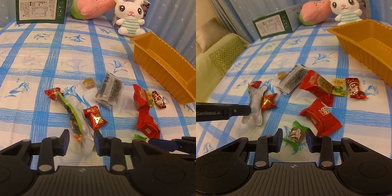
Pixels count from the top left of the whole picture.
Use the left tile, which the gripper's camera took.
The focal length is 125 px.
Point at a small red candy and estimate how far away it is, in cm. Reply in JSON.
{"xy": [95, 119], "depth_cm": 20.4}
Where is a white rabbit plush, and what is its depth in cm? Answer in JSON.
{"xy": [130, 15], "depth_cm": 37.6}
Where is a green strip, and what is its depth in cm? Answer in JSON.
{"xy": [73, 116], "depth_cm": 19.5}
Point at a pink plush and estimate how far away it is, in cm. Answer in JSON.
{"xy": [92, 5], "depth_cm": 39.7}
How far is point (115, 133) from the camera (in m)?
0.214
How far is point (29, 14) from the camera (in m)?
0.365
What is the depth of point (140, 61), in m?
0.327
